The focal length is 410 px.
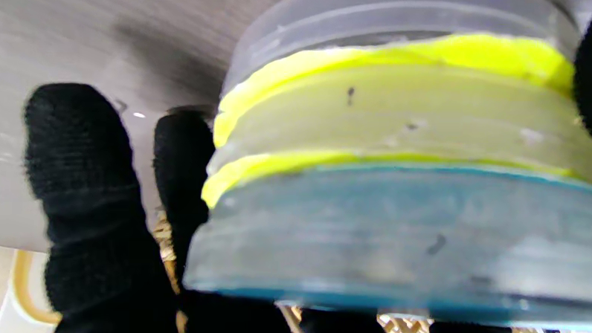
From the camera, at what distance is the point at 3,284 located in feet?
1.507

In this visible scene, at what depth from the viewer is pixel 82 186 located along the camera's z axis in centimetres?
8.6

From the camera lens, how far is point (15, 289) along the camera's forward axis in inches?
18.23

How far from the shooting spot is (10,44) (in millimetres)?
102

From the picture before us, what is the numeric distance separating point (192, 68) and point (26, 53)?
41 millimetres

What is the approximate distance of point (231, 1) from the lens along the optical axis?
0.264 feet

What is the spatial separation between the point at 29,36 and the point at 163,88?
0.104 feet

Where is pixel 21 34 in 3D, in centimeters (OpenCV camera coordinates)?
(-6.3, -3.1, 9.7)

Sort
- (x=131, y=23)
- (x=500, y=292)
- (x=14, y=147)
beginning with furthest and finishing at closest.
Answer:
(x=14, y=147) > (x=131, y=23) > (x=500, y=292)

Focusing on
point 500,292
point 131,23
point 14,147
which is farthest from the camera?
point 14,147

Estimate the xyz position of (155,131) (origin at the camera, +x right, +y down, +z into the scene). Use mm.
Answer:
(-47, -12, 139)

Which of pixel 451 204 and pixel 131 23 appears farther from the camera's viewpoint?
pixel 131 23

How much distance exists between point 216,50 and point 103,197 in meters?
0.041

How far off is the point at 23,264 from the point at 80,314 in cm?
47.2

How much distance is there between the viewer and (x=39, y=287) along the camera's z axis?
47.5 cm

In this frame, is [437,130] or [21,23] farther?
[21,23]

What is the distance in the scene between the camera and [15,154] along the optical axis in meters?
0.175

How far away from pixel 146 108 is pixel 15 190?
0.502 ft

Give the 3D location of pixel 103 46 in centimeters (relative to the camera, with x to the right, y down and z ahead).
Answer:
(-4.6, -2.9, 9.9)

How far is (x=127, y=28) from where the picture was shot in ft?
0.301

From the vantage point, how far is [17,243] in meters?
0.433
